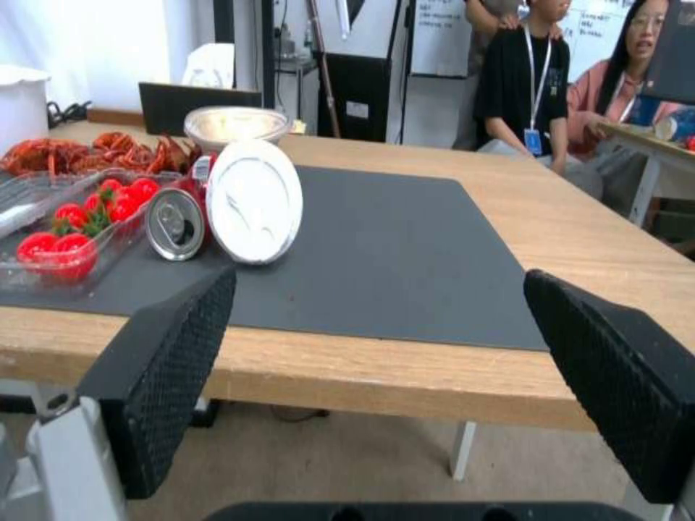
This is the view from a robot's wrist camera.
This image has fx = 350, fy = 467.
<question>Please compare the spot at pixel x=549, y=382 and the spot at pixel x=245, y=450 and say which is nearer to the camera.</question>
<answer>The spot at pixel x=549, y=382</answer>
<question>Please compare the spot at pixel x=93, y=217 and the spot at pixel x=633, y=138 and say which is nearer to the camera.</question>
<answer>The spot at pixel x=93, y=217</answer>
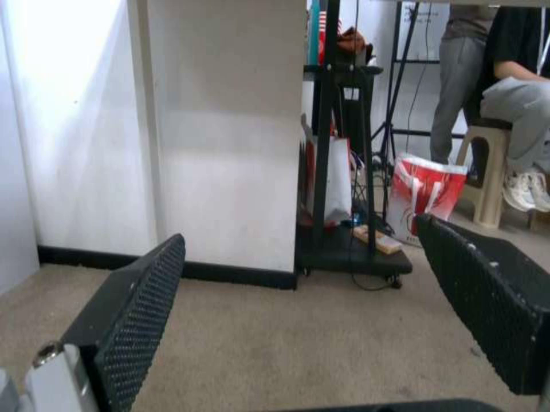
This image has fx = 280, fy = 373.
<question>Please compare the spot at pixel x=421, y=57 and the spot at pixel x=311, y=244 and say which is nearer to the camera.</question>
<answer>The spot at pixel x=311, y=244</answer>
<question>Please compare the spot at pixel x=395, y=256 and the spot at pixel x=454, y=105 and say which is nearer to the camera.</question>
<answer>The spot at pixel x=395, y=256</answer>
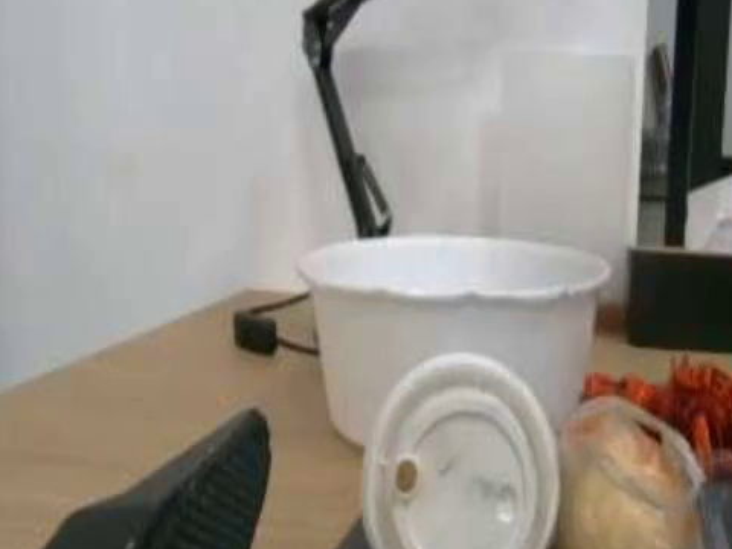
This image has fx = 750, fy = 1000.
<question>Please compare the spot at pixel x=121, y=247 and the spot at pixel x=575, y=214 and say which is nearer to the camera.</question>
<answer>The spot at pixel x=575, y=214</answer>
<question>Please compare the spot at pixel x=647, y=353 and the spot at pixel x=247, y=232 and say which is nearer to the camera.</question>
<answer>The spot at pixel x=647, y=353</answer>
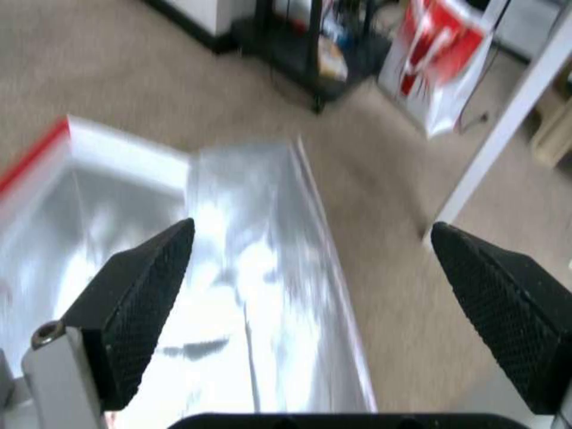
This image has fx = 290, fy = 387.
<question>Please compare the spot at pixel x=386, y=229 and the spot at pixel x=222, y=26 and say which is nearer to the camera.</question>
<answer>The spot at pixel x=386, y=229</answer>
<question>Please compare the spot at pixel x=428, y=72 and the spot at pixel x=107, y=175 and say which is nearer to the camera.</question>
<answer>The spot at pixel x=107, y=175</answer>
